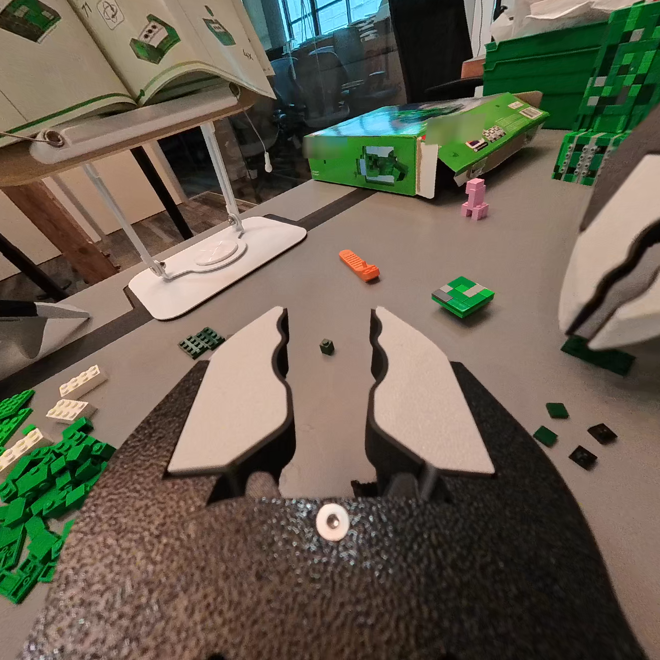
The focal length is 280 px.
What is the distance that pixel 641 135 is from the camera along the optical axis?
141 millimetres

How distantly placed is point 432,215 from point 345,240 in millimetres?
117

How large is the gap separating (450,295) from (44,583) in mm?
305

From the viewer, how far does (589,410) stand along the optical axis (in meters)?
0.154

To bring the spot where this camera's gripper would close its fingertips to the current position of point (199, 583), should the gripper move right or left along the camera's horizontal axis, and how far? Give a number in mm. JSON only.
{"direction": "left", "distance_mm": 20}

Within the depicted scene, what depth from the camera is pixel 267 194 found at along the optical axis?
2.794m

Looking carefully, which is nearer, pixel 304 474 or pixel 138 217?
pixel 304 474

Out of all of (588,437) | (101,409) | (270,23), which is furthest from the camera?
(270,23)

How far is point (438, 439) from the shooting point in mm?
68

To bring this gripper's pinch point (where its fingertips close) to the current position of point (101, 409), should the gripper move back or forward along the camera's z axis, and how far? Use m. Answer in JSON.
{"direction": "forward", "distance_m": 0.087}

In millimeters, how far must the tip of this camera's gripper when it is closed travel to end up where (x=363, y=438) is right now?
82

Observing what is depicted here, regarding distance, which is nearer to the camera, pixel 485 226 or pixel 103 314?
pixel 485 226

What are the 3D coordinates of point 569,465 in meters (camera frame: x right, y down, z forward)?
(0.120, 0.068, 0.139)

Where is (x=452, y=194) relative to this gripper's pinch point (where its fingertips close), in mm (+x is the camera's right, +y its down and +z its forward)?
(173, -183, 247)

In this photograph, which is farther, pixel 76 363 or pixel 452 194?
pixel 452 194

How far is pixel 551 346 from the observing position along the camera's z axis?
18.8 centimetres

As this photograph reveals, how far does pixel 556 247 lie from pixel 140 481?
341 mm

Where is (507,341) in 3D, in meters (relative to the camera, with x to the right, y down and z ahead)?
(0.127, 0.008, 0.198)

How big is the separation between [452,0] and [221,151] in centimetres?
272.0

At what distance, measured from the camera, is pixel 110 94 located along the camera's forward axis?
0.229 meters

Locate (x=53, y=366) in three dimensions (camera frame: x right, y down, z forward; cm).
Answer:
(-28.9, 3.8, 28.9)

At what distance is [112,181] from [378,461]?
3920 millimetres

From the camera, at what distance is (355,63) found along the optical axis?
3204 millimetres

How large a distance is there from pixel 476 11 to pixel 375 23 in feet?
3.562

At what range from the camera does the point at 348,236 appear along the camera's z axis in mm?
365

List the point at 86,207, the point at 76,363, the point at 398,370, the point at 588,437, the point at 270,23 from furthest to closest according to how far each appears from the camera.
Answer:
the point at 270,23 → the point at 86,207 → the point at 76,363 → the point at 588,437 → the point at 398,370

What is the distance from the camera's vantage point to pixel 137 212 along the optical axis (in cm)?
310.6
